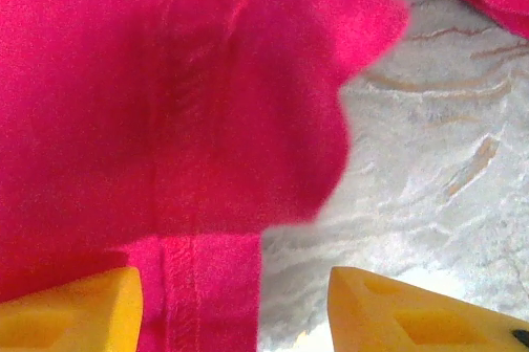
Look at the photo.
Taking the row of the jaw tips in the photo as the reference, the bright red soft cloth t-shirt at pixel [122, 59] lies above it.
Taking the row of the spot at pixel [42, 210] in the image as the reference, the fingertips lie below it.
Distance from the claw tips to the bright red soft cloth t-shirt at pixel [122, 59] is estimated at 6.5cm.
